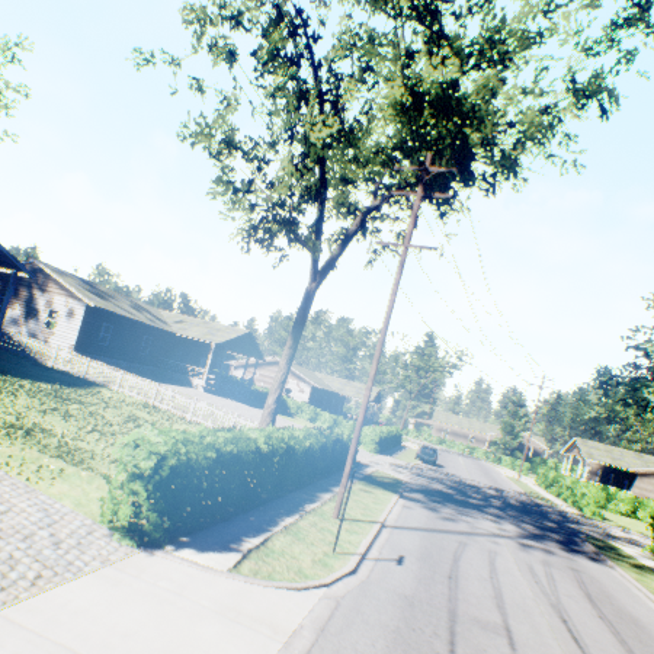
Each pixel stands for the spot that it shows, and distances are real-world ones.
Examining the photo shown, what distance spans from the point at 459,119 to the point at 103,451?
17.9 m

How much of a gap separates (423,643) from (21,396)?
15.8 metres

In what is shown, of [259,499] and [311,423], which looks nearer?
[259,499]

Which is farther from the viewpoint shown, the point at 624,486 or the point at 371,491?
the point at 624,486

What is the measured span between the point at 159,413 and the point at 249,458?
12.8 m

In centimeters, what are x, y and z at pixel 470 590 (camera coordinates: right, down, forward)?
(352, 658, 1115)

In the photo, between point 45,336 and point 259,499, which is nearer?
point 259,499

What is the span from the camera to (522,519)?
81.6 ft

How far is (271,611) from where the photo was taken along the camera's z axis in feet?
23.7

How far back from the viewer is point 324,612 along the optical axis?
7786 mm

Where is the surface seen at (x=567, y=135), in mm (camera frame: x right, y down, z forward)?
(9910, -7757, 21091)

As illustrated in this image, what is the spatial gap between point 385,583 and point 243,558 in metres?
3.43

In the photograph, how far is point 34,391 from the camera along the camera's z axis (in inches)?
688

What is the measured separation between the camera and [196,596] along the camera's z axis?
6988mm

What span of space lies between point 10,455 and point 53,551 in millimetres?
4404

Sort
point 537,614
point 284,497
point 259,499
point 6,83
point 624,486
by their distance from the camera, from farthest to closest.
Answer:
1. point 624,486
2. point 6,83
3. point 284,497
4. point 259,499
5. point 537,614

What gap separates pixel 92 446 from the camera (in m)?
14.2

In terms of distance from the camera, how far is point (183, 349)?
4417 centimetres

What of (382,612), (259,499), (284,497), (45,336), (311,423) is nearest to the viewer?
(382,612)

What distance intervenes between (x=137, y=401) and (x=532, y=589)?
64.1ft

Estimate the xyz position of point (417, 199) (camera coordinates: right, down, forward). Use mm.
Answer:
(2824, -3921, 15564)

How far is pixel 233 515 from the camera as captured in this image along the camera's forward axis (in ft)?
37.9

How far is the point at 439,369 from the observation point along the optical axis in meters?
70.1
